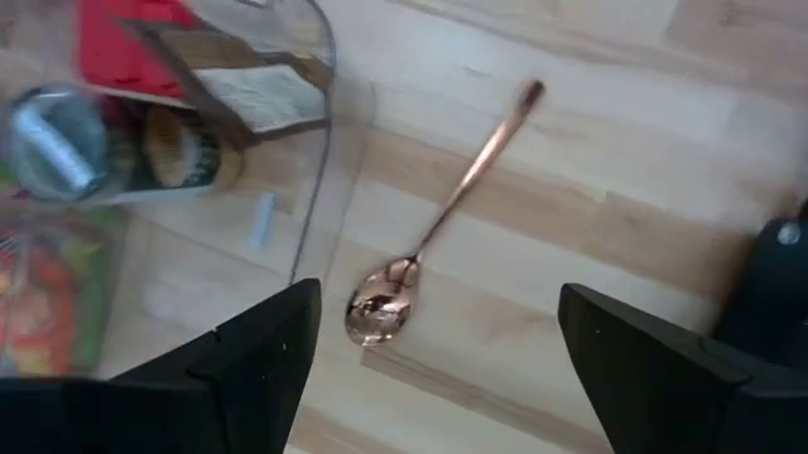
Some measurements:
[request] Gripper aimed at the copper spoon near (383, 302), within 4.3 centimetres?
[reply] no
[request] Given the gripper's current pointing direction, how far ahead of the fingertips is the copper spoon near (383, 302)? Give it in centimetres.
[reply] 15.5 centimetres
